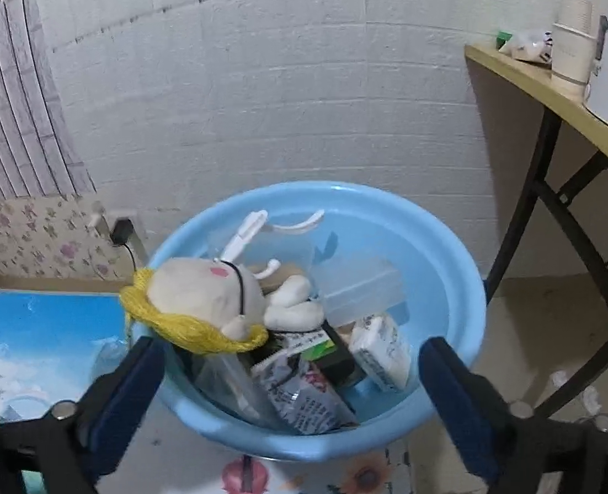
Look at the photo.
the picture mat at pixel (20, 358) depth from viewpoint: 0.283 m
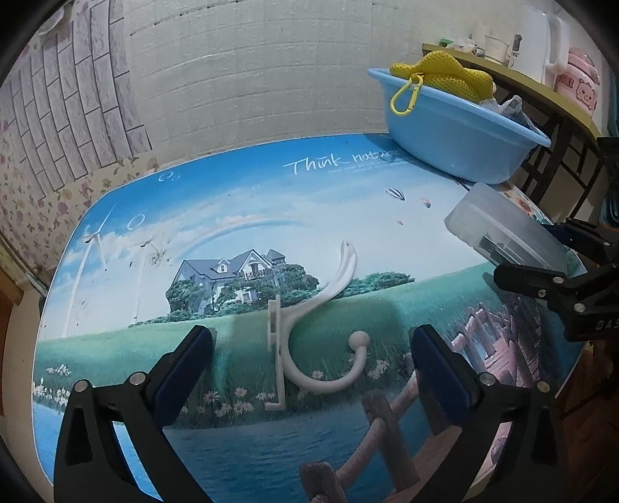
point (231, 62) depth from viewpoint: 0.448 m
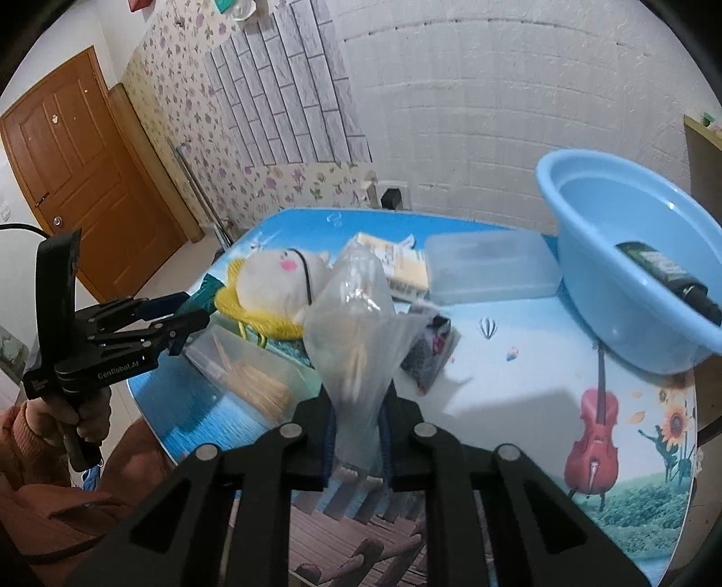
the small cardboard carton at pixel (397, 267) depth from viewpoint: 0.212 m
